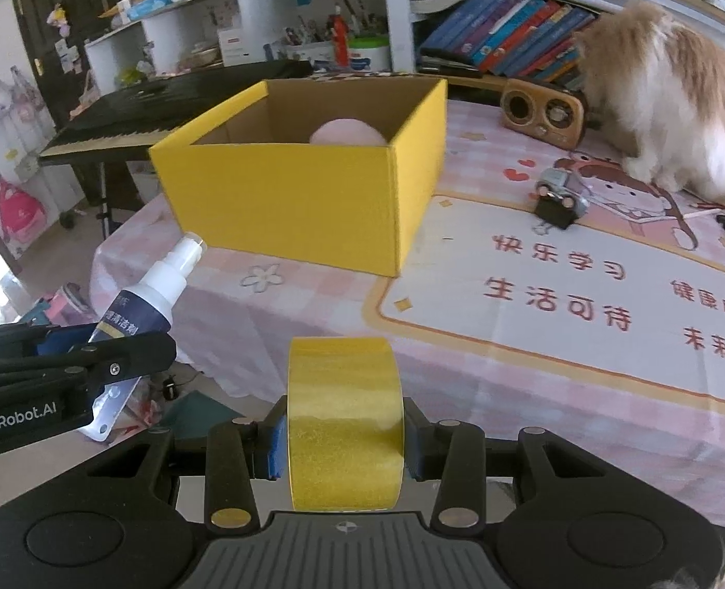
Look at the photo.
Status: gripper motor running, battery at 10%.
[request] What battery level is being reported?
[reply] 10%
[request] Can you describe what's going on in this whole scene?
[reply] A robot gripper holds a roll of yellow tape in front of a table with a pink checked cloth, while another arm at the left is by a spray bottle. On the table are an open yellow box, a small toy car, a retro-looking speaker or radio and a fluffy cat. Behind it are a keyboard instrument, shelves and a row of colourful books.
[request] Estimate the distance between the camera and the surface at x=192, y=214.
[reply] 35.3 centimeters
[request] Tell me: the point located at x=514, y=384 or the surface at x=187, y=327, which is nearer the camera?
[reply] The point located at x=514, y=384
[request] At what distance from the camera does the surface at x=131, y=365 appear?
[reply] 13.8 centimeters
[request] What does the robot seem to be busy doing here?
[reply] Picking up and moving household items
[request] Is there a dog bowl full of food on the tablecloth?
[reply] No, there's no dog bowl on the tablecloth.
